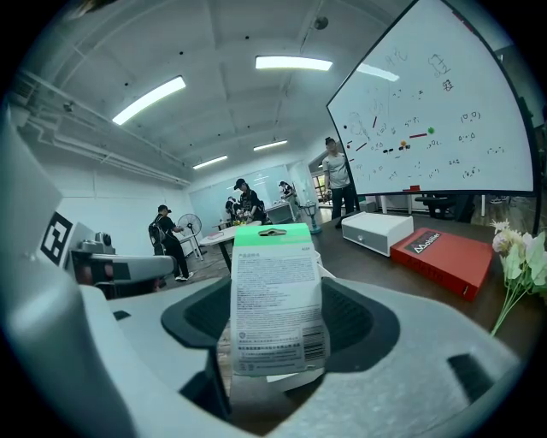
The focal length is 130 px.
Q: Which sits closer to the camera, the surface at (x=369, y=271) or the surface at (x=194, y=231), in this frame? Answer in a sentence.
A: It looks like the surface at (x=369, y=271) is nearer.
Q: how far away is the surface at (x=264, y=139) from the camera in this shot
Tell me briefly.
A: Somewhere near 4.91 meters.
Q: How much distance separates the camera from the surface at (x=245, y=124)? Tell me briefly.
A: Looks like 3.74 meters.
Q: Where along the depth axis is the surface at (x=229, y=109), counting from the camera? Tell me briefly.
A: Around 2.86 meters.
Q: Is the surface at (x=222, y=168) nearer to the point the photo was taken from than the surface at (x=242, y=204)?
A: no
